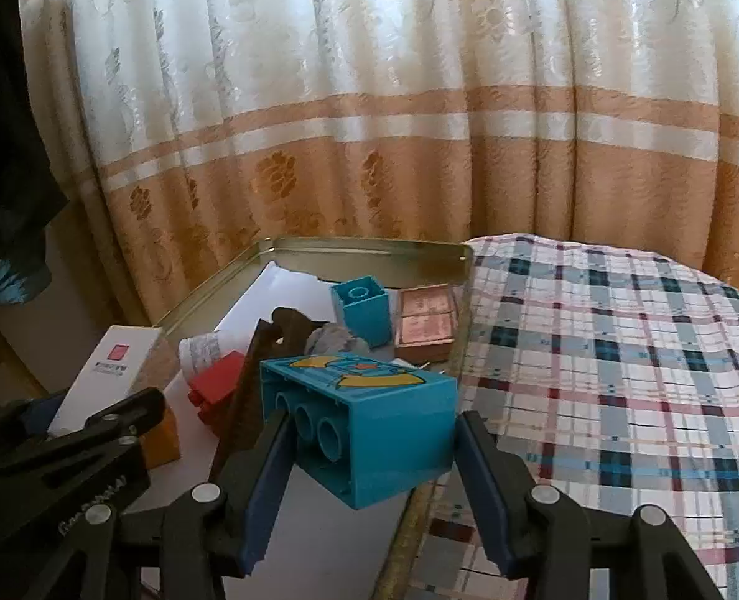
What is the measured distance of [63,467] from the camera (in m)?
0.079

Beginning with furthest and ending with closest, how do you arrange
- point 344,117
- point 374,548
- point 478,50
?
point 344,117 > point 478,50 > point 374,548

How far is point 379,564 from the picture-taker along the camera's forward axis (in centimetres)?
13.5

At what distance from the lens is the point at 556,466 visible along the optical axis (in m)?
0.176

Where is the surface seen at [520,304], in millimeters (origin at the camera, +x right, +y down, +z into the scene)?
(130, 3, 311)

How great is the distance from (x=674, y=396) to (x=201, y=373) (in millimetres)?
311

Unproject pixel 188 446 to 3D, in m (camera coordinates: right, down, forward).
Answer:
(-0.110, 0.087, 0.199)

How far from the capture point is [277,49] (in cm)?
50.1

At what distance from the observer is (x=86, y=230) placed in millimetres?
853

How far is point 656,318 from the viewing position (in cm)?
26.5

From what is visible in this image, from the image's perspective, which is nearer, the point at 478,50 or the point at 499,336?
the point at 499,336

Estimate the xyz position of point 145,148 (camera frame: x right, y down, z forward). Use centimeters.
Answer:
(-48.6, -33.6, 68.1)

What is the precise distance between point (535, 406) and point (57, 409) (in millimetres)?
273

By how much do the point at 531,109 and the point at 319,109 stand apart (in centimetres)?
33.9

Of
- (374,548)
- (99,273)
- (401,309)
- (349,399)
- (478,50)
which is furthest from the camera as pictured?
(99,273)

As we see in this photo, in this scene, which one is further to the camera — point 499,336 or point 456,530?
point 499,336

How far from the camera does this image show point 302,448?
0.381 ft

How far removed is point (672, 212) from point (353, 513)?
0.458 metres

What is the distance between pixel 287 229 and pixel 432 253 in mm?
394

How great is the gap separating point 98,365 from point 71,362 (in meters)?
1.273

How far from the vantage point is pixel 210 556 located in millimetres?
59

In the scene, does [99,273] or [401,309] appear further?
[99,273]

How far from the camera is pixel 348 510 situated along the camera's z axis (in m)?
0.161
